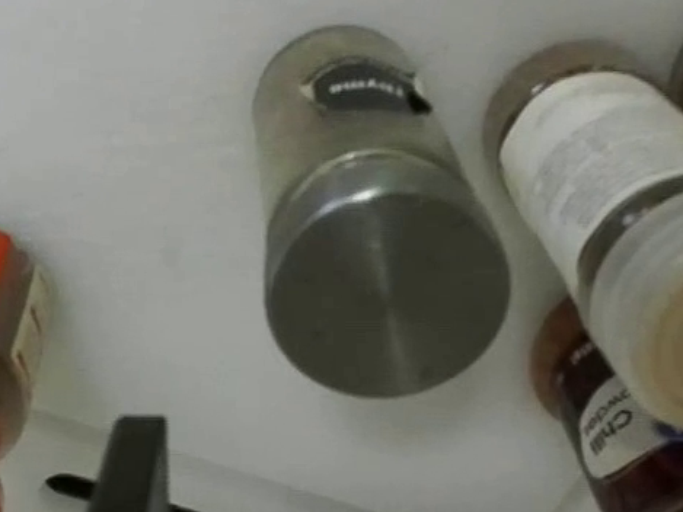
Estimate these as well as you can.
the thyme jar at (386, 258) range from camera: 19.1 cm
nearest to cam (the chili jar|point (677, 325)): Point (677, 325)
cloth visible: NO
